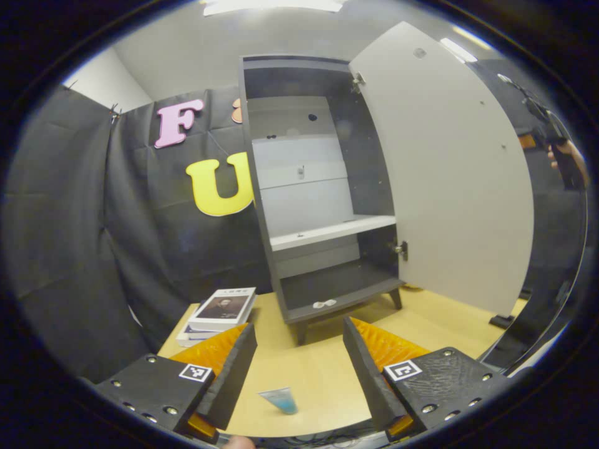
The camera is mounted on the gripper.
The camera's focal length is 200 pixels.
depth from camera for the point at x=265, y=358 roughly 17.3 inches
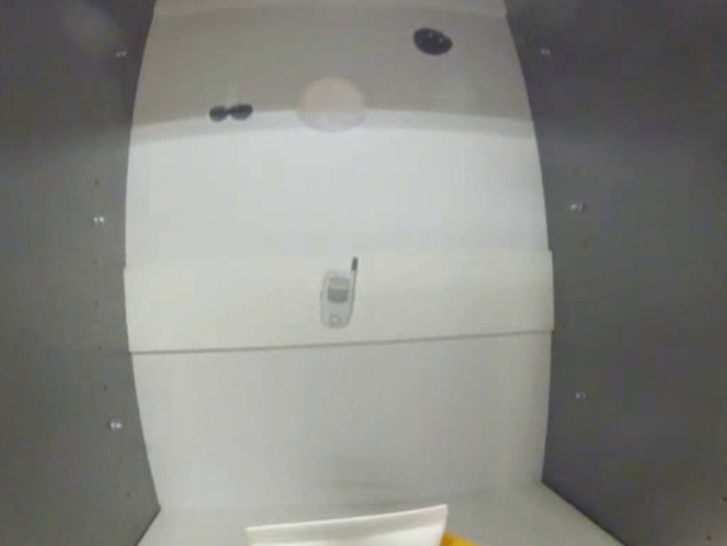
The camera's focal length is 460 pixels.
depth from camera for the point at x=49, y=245 roughly 9.1 inches
